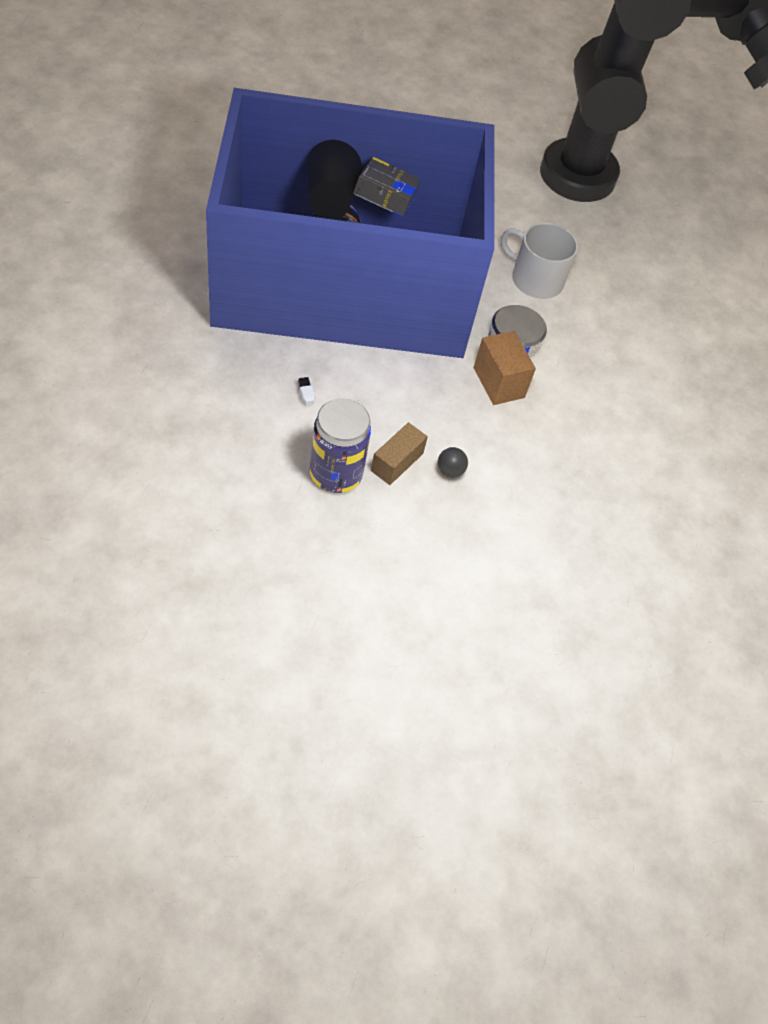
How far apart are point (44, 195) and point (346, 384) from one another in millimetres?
592

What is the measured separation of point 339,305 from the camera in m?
1.429

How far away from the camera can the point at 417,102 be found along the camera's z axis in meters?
1.826

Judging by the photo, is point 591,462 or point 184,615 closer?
point 184,615

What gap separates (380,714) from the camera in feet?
3.907

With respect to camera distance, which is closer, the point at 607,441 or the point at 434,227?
the point at 607,441

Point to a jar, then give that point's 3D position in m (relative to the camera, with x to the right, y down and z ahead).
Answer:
(340, 445), at (-0.055, -0.084, 1.259)

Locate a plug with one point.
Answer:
(306, 391)

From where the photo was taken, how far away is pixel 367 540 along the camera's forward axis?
1.317 m

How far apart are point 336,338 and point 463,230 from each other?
0.935 ft

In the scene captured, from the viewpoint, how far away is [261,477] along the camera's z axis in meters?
1.350

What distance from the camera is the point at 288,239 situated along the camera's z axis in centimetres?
133.1

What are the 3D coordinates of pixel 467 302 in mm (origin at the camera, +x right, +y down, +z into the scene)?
(117, -295, 1409)

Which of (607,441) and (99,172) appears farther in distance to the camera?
(99,172)

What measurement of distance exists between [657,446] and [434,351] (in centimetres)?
35.6

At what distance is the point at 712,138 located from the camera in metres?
1.875

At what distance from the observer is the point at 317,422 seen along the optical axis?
4.139 feet

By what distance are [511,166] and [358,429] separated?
75.5cm

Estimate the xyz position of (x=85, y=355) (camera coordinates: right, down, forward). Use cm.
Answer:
(-42.5, -22.3, 142.5)
